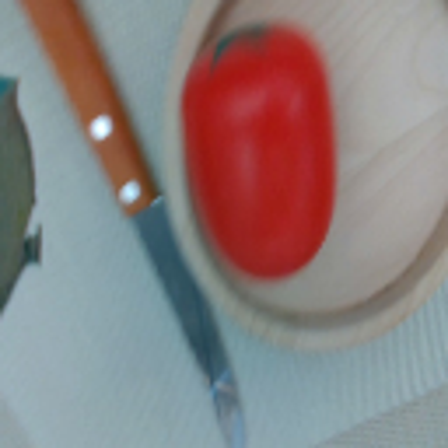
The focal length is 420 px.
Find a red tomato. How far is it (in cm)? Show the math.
Position in the image: (257, 148)
Opposite edges: (186, 158), (329, 148)
Apparent span = √((329 − 186)² + (158 − 148)²) = 143 px
Physical span ≈ 5.1 cm
Distance from the camera = focal length × physical span / apparent span = 420 × 5.1 / 143 = 15.0 cm
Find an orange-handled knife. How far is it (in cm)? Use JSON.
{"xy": [106, 131], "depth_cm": 17.1}
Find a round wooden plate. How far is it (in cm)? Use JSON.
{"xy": [393, 264], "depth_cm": 18.4}
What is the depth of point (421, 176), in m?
0.17
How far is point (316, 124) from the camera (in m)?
0.15
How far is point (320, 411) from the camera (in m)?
0.21
